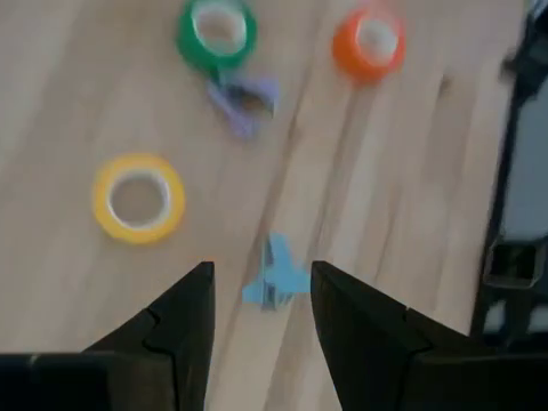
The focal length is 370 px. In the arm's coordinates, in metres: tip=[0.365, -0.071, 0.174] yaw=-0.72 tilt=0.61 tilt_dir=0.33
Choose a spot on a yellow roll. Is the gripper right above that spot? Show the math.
Yellow roll: at (138, 199)
Spot straight below the gripper: (163, 273)
Offset right in the image: about -0.020 m
Offset up in the image: about 0.054 m
Image right, in the arm's axes = (cos(yaw), sin(yaw)) = (cos(-0.72), sin(-0.72)) = (0.752, -0.659)
Image up, in the arm's axes = (-sin(yaw), cos(yaw)) = (0.659, 0.752)
Move = offset right * image right + offset up * image up = -0.020 * (0.752, -0.659) + 0.054 * (0.659, 0.752) = (0.021, 0.054) m
Goal = tip + move = (0.365, -0.071) + (0.021, 0.054) = (0.386, -0.017) m
Length of the move = sqrt(0.021^2 + 0.054^2) = 0.058 m
Lined up (within 0.02 m)? 0.058 >= 0.02, so no
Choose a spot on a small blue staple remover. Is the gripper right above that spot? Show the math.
Small blue staple remover: at (271, 274)
Spot straight below the gripper: (163, 273)
Offset right in the image: about 0.067 m
Offset up in the image: about -0.002 m
Image right, in the arm's axes = (cos(yaw), sin(yaw)) = (cos(-0.72), sin(-0.72)) = (0.752, -0.659)
Image up, in the arm's axes = (-sin(yaw), cos(yaw)) = (0.659, 0.752)
Move = offset right * image right + offset up * image up = 0.067 * (0.752, -0.659) + (-0.002) * (0.659, 0.752) = (0.049, -0.046) m
Goal = tip + move = (0.365, -0.071) + (0.049, -0.046) = (0.414, -0.117) m
Length of the move = sqrt(0.049^2 + (-0.046)^2) = 0.067 m
Lined up (within 0.02 m)? 0.067 >= 0.02, so no
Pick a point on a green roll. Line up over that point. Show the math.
Green roll: at (216, 33)
Spot straight below the gripper: (163, 273)
Offset right in the image: about 0.031 m
Offset up in the image: about 0.184 m
Image right, in the arm's axes = (cos(yaw), sin(yaw)) = (cos(-0.72), sin(-0.72)) = (0.752, -0.659)
Image up, in the arm's axes = (-sin(yaw), cos(yaw)) = (0.659, 0.752)
Move = offset right * image right + offset up * image up = 0.031 * (0.752, -0.659) + 0.184 * (0.659, 0.752) = (0.145, 0.118) m
Goal = tip + move = (0.365, -0.071) + (0.145, 0.118) = (0.510, 0.047) m
Length of the move = sqrt(0.145^2 + 0.118^2) = 0.187 m
Already lined up (within 0.02 m)? 0.187 >= 0.02, so no
